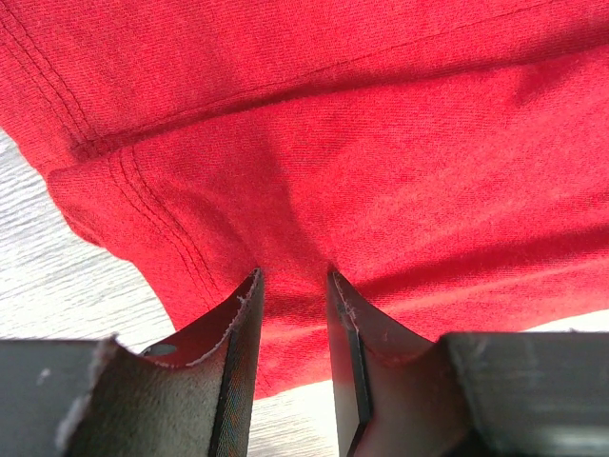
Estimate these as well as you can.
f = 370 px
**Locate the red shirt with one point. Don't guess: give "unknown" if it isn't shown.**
column 381, row 143

